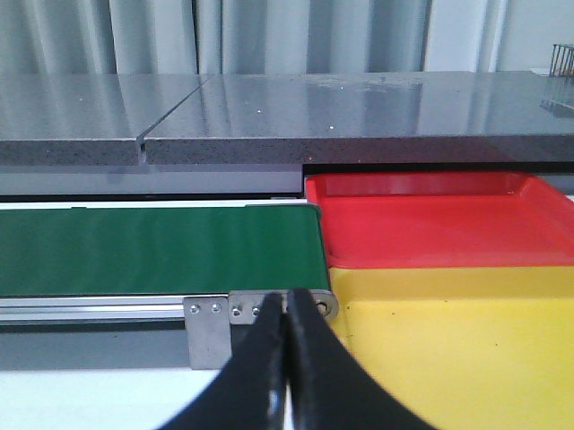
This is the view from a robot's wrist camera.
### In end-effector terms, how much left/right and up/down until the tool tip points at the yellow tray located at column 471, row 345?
15.0 centimeters right and 16.7 centimeters down

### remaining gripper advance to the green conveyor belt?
approximately 24.7 centimeters

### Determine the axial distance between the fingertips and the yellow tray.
approximately 20.6 centimeters

